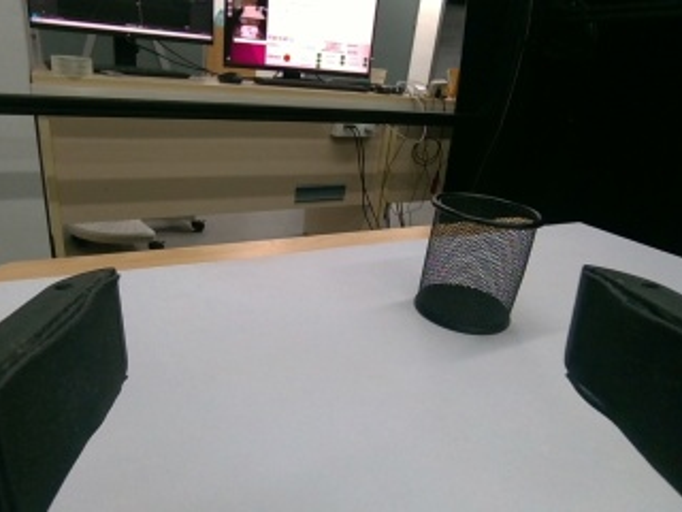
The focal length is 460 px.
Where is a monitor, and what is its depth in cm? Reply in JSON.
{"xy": [299, 37], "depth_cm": 179.6}
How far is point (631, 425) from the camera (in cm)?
7.8
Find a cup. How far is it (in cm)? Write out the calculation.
Pixel: (484, 227)
Opposite edges: (427, 254), (523, 273)
Apparent size = √((523 - 427)² + (273 - 254)²) = 98 px
True size ≈ 7.6 cm
Distance from the camera = focal length × true size / apparent size = 460 × 7.6 / 98 = 35.7 cm
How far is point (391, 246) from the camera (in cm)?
55.9
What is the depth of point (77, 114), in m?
1.002
